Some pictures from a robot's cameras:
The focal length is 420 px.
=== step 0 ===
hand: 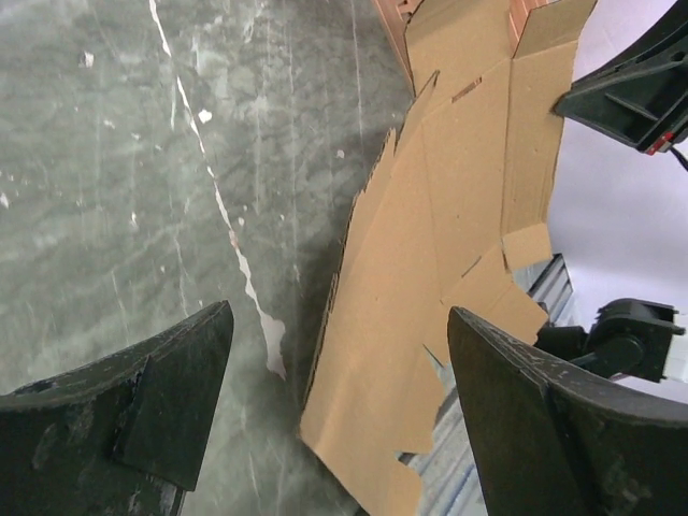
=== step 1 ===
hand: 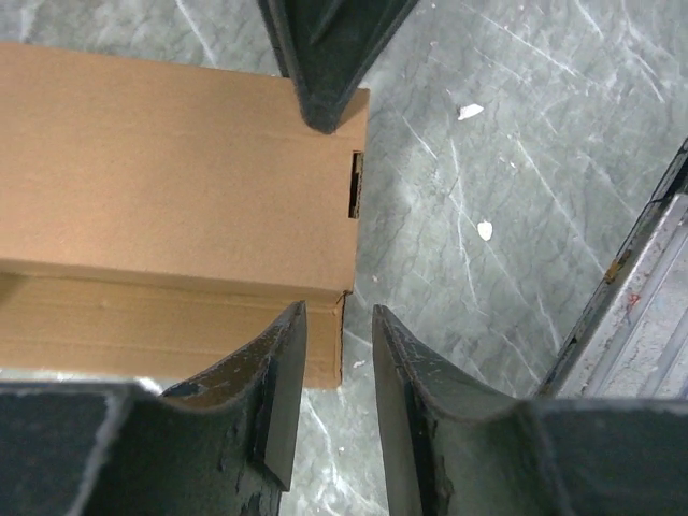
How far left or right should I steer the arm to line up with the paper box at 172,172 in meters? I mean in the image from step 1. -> left by 0.072
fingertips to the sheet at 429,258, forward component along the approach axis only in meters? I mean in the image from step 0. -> 0.127
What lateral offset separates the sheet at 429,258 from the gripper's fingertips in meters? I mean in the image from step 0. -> right by 0.063
